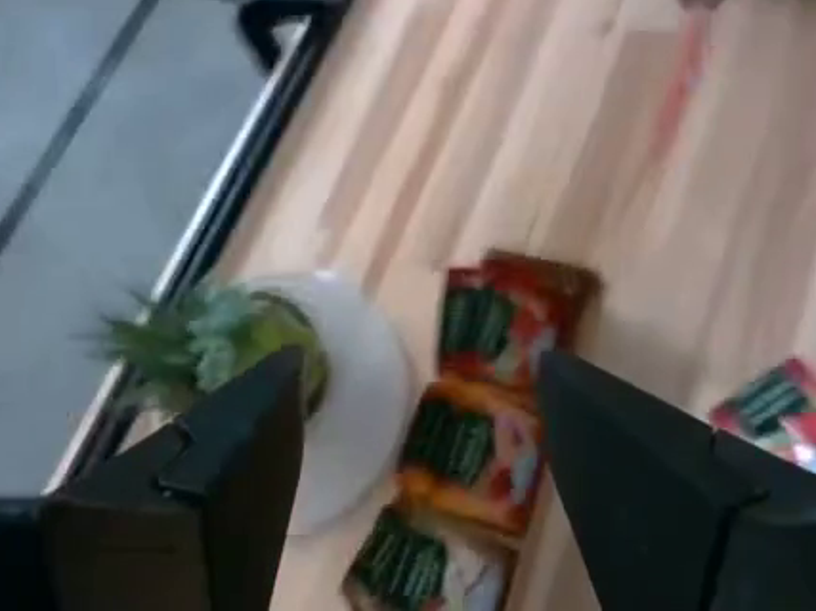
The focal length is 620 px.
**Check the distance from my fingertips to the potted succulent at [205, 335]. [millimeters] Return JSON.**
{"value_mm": 260}

